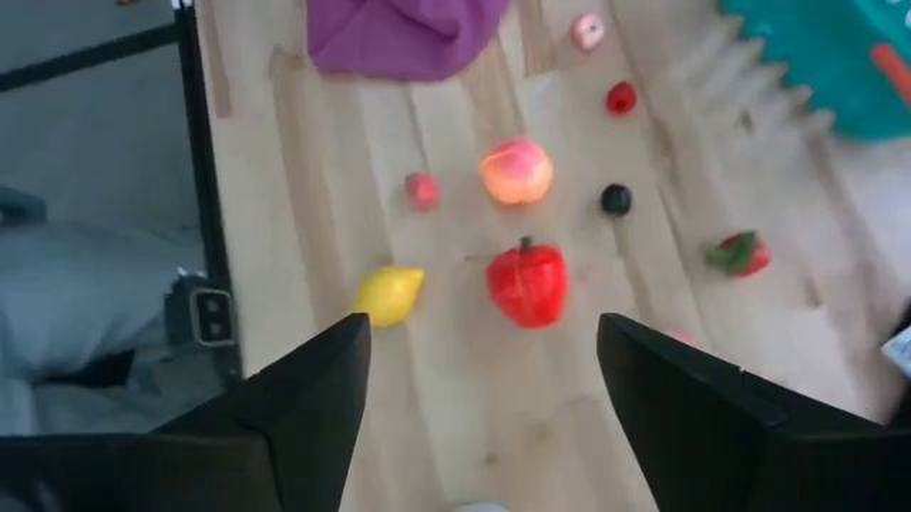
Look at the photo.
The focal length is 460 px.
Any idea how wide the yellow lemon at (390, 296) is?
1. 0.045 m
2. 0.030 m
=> 1.
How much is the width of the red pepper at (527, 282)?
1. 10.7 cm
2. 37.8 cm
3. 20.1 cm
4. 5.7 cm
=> 4.
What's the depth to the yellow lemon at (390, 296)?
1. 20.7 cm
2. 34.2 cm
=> 2.
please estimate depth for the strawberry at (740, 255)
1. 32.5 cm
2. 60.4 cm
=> 1.
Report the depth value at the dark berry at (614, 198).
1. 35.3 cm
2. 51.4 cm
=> 1.
